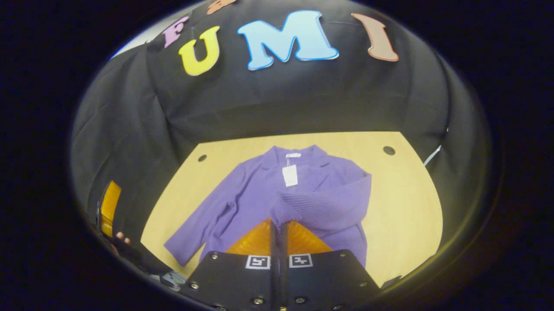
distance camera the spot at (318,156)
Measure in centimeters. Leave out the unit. 44.9
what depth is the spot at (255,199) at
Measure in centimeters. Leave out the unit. 38.5
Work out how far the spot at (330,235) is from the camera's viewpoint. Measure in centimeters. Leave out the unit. 24.5
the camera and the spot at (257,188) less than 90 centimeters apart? yes
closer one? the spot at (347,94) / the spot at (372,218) spot at (372,218)
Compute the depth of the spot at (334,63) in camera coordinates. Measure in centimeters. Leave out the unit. 36.1
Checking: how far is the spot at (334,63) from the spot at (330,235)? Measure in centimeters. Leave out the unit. 60.4
